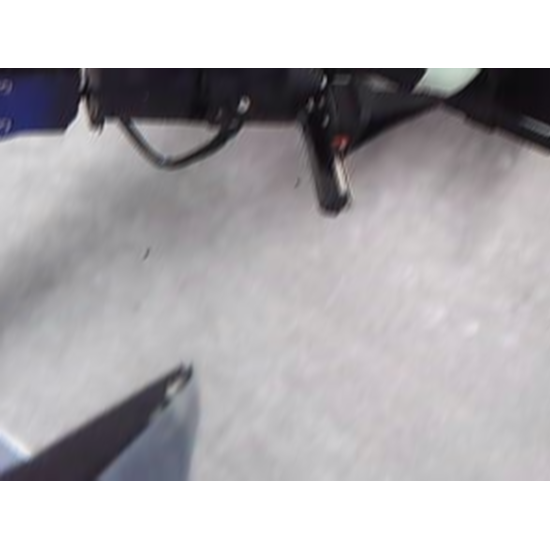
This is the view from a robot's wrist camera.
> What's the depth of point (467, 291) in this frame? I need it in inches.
21.1 inches
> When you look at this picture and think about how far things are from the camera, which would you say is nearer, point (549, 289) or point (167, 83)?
point (167, 83)
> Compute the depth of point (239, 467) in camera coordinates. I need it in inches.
21.2 inches
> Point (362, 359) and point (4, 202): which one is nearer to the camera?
point (362, 359)
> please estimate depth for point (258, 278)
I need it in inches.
23.3 inches
